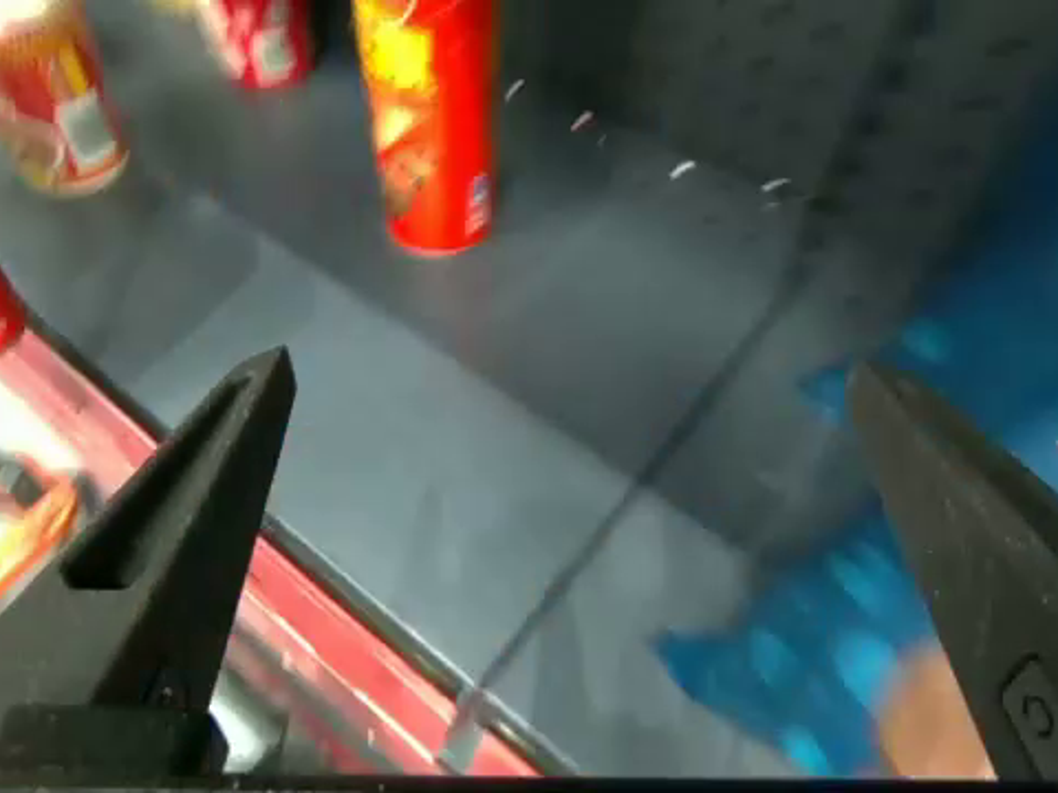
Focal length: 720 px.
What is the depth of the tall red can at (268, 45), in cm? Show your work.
Actual size ≈ 6.7 cm
Endpoints: (210, 45), (311, 45)
Apparent size = 311 − 210 = 101 px
Depth = focal length × actual size ÷ apparent size = 720 × 6.7 ÷ 101 = 47.8 cm
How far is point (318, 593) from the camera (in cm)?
32.0
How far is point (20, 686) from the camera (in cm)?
6.5
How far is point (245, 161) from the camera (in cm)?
47.1
